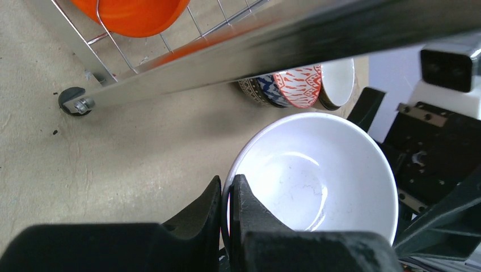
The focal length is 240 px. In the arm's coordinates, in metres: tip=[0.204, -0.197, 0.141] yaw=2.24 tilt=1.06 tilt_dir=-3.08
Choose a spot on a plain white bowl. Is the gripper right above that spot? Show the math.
Plain white bowl: pixel (313, 164)
Where the gripper would land: (140, 160)
Gap right in the picture: about 0.051 m
Gap up in the picture: about 0.007 m
Picture right, in the arm's axes = (cos(yaw), sin(yaw)) = (cos(2.24), sin(2.24)) = (-0.620, 0.784)
Picture up, in the arm's axes = (-sin(yaw), cos(yaw)) = (-0.784, -0.620)
Move = gap right * picture right + gap up * picture up = 0.051 * (-0.620, 0.784) + 0.007 * (-0.784, -0.620) = (-0.037, 0.036) m
Target = tip + move = (0.204, -0.197) + (-0.037, 0.036) = (0.167, -0.161) m
Length of the move = sqrt((-0.037)^2 + 0.036^2) = 0.052 m
Lined up (within 0.02 m)? 0.052 >= 0.02, so no
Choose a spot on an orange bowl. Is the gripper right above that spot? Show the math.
Orange bowl: pixel (139, 18)
Where the gripper would land: (140, 160)
Gap right in the picture: about -0.033 m
Gap up in the picture: about 0.104 m
Picture right, in the arm's axes = (cos(yaw), sin(yaw)) = (cos(2.24), sin(2.24)) = (-0.620, 0.784)
Picture up, in the arm's axes = (-sin(yaw), cos(yaw)) = (-0.784, -0.620)
Move = gap right * picture right + gap up * picture up = -0.033 * (-0.620, 0.784) + 0.104 * (-0.784, -0.620) = (-0.061, -0.090) m
Target = tip + move = (0.204, -0.197) + (-0.061, -0.090) = (0.143, -0.287) m
Length of the move = sqrt((-0.061)^2 + (-0.090)^2) = 0.109 m
Lined up (within 0.02 m)? 0.109 >= 0.02, so no
